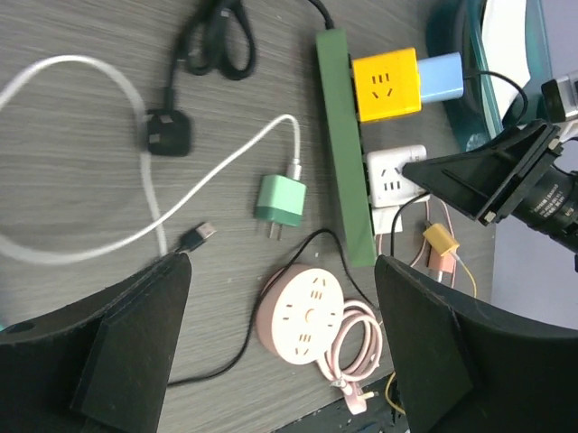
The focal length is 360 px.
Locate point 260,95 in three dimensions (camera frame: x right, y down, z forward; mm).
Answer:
(-29, -121, 346)

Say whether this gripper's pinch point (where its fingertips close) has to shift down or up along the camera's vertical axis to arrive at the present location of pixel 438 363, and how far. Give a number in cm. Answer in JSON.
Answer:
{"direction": "down", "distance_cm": 1.8}

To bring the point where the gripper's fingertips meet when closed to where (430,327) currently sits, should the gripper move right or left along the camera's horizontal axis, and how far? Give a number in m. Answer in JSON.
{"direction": "right", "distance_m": 0.041}

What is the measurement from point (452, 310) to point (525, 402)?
0.088 feet

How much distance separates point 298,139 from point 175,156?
0.469 feet

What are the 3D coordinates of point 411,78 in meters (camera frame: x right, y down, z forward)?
(0.113, -0.130, 0.329)

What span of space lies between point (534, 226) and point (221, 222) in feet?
0.981

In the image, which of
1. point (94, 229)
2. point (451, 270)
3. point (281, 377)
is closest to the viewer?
point (94, 229)

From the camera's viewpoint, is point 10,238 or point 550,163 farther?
point 550,163

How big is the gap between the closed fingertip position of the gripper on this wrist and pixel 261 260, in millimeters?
213

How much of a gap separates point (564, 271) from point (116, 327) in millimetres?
826

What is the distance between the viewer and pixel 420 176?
339 mm

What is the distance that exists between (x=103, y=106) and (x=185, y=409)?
0.866ft

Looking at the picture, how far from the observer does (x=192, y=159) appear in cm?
30.7

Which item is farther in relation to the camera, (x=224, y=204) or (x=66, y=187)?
(x=224, y=204)

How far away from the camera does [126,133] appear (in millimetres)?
272

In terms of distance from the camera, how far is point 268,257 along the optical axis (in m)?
0.365

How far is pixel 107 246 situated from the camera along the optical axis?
267mm

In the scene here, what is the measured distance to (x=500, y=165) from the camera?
0.311 meters

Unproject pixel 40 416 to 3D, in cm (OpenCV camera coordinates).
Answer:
(-4.4, 3.5, 6.2)

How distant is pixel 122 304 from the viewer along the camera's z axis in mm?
91

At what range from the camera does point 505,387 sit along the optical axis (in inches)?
2.45

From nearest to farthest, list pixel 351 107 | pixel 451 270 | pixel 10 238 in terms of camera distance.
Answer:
pixel 10 238 → pixel 351 107 → pixel 451 270

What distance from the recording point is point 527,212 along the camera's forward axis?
12.94 inches

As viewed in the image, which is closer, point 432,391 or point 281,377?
point 432,391

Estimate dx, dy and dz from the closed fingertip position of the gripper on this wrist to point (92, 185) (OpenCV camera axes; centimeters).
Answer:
(-14.2, -4.3, 10.9)

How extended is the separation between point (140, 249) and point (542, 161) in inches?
13.66
